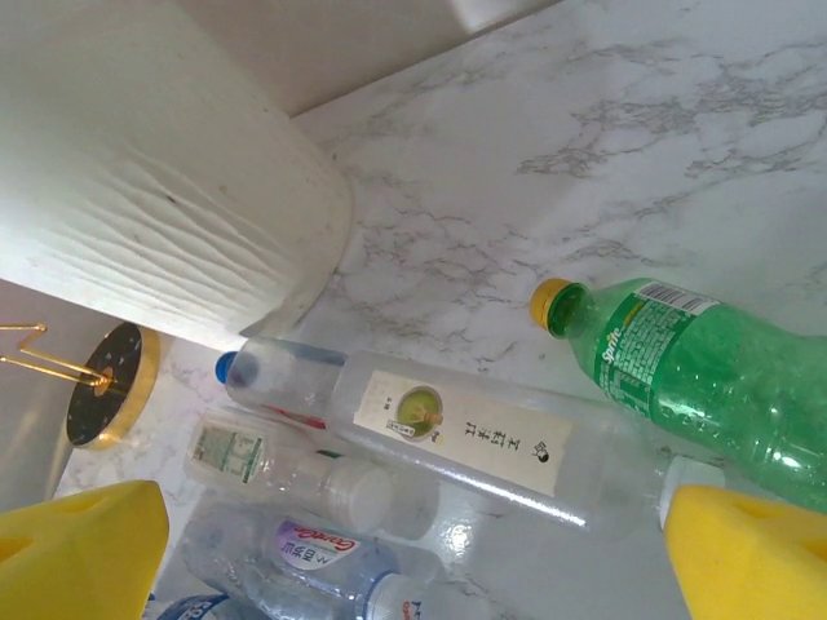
Input: A rope from the camera is just long enough to reach the green bottle @ (730,381). Would it reach the blue cap @ (222,362) too?
Options: yes | no
Output: no
Input: After rotating the picture a whole turn, is the green bottle @ (730,381) on the left or right of the yellow cap @ (549,289)?
Options: right | left
Output: right
Input: Suppose someone exchanges the positions of the green bottle @ (730,381) and the white cap @ (397,593); where would the white cap @ (397,593) sit relative to the green bottle @ (730,381) in the photo, left or right?
Options: right | left
Output: right
Input: Which word, left or right, makes 'the yellow cap @ (549,289) is not to the ___ of the gripper' false from the camera's view?
Options: left | right
Output: right
Input: Would the camera flash's light be stronger by the time it reached the yellow cap @ (549,289) than at the blue cap @ (222,362)?
Options: yes | no
Output: yes
Input: If I'm looking into the lens and want the blue cap @ (222,362) moved next to the white cap @ (397,593), do I move it to my left or right?
Options: left | right
Output: left
